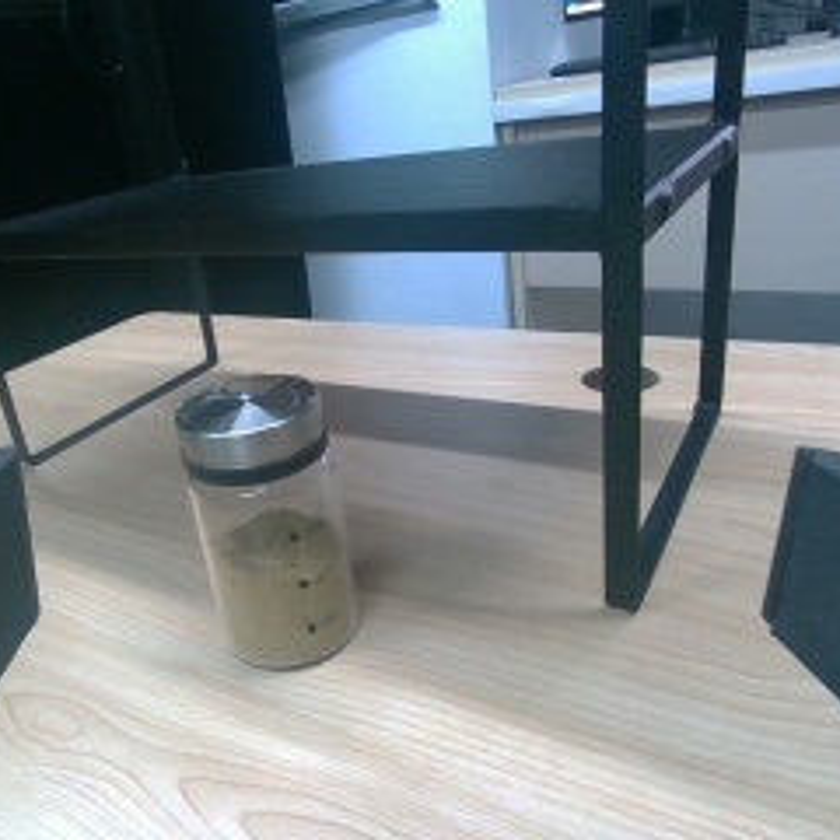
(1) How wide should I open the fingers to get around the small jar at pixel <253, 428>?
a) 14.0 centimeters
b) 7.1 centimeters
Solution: b
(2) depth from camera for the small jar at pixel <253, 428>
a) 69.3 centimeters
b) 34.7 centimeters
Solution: b
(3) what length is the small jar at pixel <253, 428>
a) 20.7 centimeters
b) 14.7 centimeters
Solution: b
